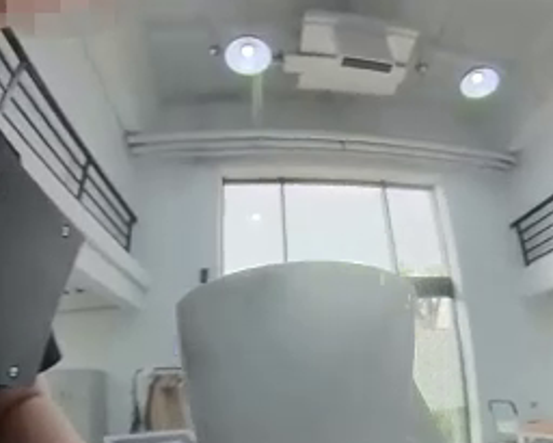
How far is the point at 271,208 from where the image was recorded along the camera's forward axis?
627.7cm

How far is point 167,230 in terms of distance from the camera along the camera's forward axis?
5663 millimetres

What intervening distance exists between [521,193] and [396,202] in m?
2.636

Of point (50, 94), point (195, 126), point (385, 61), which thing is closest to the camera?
point (50, 94)

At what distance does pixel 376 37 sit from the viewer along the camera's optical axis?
491.3 centimetres

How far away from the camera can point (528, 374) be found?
4.464 meters

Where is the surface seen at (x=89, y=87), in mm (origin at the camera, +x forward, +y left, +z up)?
(4570, 2631, 2040)

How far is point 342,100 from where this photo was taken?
658.1cm

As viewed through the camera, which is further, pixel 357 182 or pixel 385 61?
pixel 357 182

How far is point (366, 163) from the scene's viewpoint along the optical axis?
21.129ft

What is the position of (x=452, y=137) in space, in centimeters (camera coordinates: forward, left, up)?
(640.6, -351.0, 190.4)

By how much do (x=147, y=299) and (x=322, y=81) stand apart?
4.551 m

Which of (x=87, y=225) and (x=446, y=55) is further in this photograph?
(x=446, y=55)

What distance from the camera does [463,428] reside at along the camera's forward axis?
4.400m

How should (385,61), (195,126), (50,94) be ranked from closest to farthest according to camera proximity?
(50,94) → (385,61) → (195,126)

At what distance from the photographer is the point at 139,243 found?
5500 millimetres

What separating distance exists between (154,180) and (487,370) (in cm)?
691.3

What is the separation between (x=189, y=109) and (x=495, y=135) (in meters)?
6.307

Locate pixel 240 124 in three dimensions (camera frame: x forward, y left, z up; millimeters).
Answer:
(6307, 658, 1808)

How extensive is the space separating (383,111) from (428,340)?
4.555 meters

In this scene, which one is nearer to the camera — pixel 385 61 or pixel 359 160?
pixel 385 61

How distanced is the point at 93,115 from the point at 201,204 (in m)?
2.248

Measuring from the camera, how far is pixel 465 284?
5342 mm
